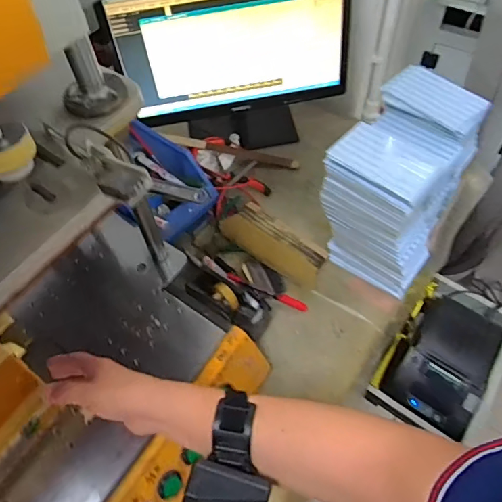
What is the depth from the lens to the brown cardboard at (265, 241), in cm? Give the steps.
Opposite edges: (223, 217), (316, 280)
Actual size parallel to the image plane ≈ 20.2 cm
Size in pixels = √((316 - 223)² + (280 - 217)²) = 112 px
Focal length ≈ 450 px
Distance from the camera = focal length · actual size / size in pixels = 450 · 20.2 / 112 = 81.2 cm
